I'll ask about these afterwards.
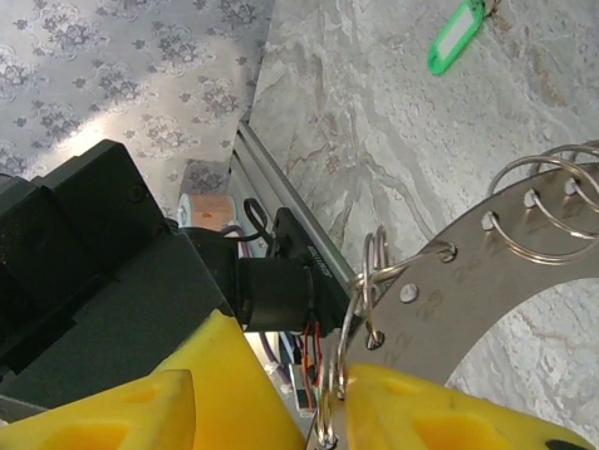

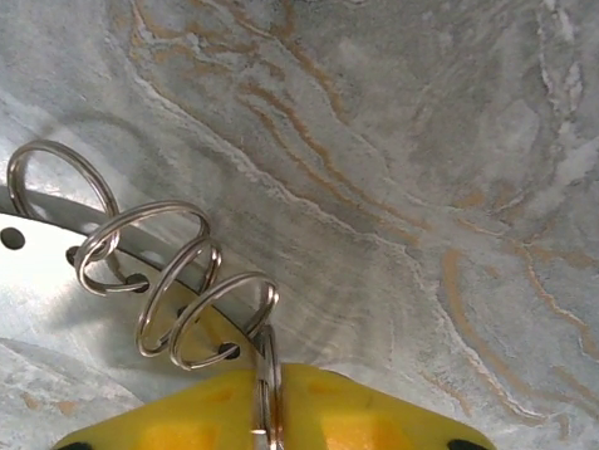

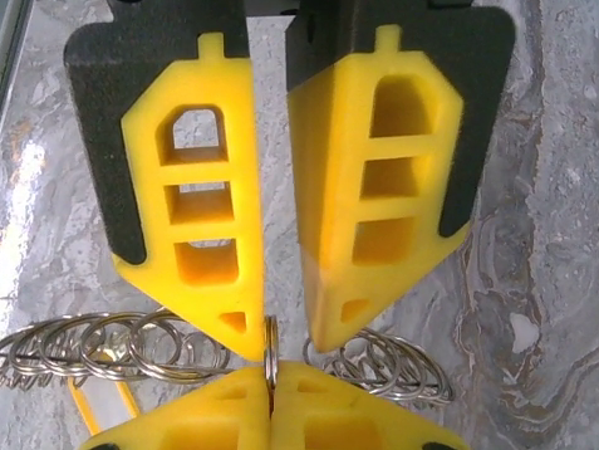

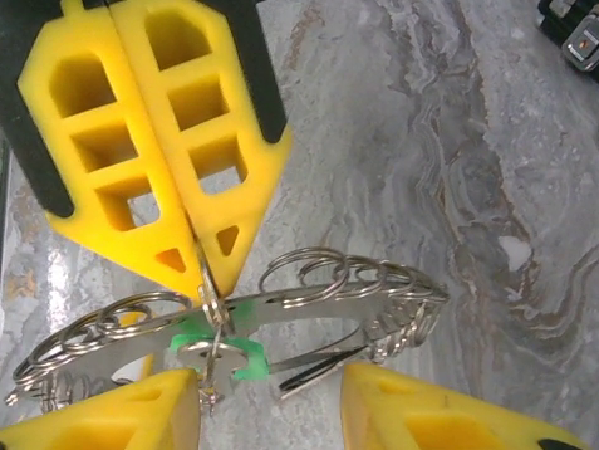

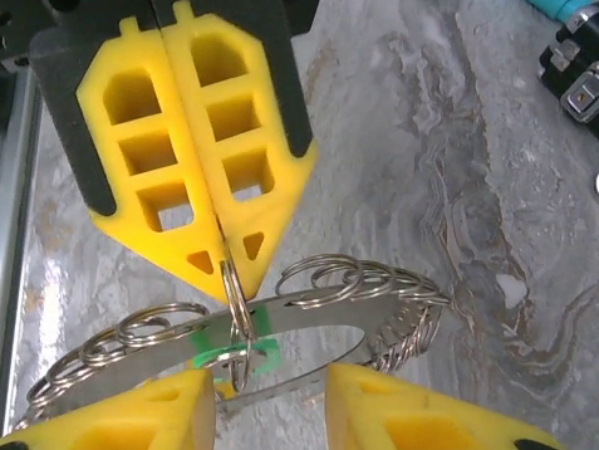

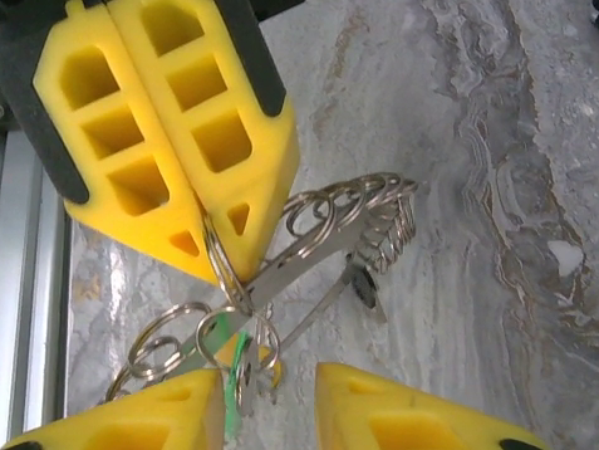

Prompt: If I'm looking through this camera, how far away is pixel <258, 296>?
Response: About 11.5 cm.

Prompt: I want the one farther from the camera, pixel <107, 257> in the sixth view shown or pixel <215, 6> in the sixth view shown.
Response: Pixel <107, 257> in the sixth view shown.

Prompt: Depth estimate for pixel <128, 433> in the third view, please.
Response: About 6.7 cm.

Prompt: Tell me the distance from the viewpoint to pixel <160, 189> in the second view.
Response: About 8.5 cm.

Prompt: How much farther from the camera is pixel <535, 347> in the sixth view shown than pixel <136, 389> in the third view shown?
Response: 4.7 cm.

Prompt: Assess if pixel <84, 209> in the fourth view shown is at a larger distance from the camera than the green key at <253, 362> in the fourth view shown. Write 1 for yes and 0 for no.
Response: 0

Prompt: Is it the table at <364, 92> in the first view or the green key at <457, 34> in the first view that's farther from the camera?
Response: The table.

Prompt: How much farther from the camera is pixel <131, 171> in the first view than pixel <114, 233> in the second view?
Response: 5.5 cm.

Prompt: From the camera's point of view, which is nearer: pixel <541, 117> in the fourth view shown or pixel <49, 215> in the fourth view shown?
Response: Pixel <49, 215> in the fourth view shown.

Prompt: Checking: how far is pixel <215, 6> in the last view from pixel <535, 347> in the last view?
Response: About 25.4 cm.

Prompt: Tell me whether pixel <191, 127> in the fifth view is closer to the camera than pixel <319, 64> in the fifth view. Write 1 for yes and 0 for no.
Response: 1

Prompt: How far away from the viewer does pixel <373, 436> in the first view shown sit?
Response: About 7.3 cm.

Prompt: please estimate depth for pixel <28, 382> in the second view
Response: About 10.1 cm.

